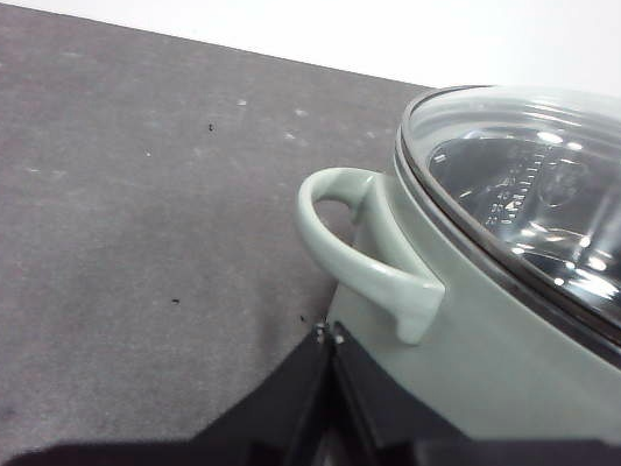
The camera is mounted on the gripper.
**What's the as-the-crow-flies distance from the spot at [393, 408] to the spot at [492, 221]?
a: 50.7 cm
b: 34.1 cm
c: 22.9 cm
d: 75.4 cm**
c: 22.9 cm

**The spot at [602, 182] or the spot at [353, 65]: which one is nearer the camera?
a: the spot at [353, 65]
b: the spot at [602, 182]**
b: the spot at [602, 182]

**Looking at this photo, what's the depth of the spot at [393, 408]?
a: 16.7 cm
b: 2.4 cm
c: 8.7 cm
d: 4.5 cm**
c: 8.7 cm

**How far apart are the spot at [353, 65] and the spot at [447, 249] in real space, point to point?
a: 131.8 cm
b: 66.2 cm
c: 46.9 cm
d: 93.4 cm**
b: 66.2 cm

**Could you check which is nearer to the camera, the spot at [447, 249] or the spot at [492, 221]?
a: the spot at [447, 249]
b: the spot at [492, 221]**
a: the spot at [447, 249]

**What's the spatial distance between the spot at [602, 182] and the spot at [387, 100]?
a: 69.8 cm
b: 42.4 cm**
b: 42.4 cm

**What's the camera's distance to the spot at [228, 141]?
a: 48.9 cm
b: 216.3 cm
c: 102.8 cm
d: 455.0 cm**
a: 48.9 cm

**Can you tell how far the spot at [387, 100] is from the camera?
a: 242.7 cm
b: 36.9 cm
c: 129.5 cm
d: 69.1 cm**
d: 69.1 cm

